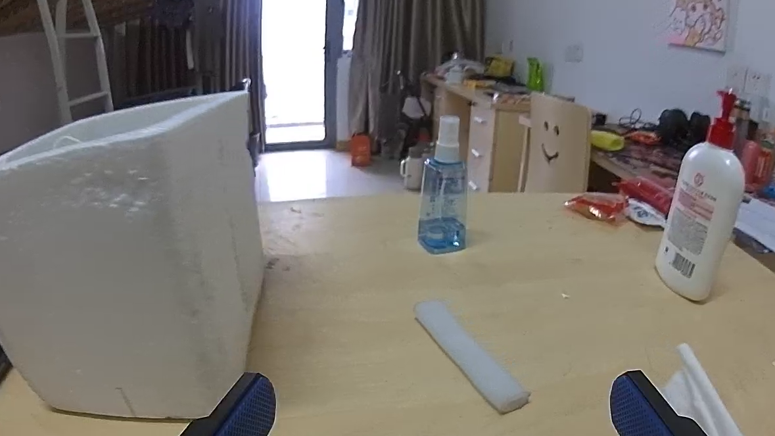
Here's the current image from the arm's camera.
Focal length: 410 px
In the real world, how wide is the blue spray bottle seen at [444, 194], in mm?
About 41 millimeters.
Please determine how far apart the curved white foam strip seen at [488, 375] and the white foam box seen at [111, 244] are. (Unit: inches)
About 8.6 inches.
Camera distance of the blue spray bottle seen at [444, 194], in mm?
About 374 millimeters.
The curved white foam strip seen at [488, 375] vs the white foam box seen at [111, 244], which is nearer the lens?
The white foam box.
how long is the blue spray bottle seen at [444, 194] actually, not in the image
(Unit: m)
About 0.131 meters.
